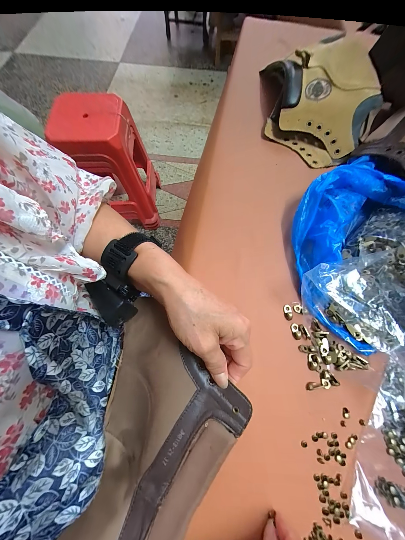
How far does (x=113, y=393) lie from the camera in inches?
9.07

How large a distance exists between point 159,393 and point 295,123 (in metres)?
0.45

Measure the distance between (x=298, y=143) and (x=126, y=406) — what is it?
487mm

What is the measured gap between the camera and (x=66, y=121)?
77.8 centimetres

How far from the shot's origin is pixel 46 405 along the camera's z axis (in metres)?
0.16

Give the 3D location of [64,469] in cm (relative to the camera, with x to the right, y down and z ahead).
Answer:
(-10.5, 15.1, 14.5)

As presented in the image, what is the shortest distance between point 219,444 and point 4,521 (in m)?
0.15

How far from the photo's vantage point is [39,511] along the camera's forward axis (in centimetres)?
12.7

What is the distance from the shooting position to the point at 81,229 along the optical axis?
0.667ft

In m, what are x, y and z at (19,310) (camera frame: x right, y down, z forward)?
(-0.123, 0.027, 0.129)

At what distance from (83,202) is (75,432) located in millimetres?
218

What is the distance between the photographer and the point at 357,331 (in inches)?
8.95

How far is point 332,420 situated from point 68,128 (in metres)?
1.17

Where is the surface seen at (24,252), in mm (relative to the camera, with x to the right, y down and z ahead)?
(-130, -13, 141)

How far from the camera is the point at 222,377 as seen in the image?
185 millimetres

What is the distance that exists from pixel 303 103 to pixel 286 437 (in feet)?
1.56

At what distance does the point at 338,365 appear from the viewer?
0.22 m

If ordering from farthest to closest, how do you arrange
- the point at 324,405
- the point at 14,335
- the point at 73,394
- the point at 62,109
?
the point at 62,109 → the point at 324,405 → the point at 73,394 → the point at 14,335

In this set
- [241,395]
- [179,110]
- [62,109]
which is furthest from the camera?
[179,110]

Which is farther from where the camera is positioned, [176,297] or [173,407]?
[173,407]

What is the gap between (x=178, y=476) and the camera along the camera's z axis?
0.571 feet

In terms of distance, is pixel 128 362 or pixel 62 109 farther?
pixel 62 109

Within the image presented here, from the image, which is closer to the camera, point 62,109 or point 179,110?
point 62,109
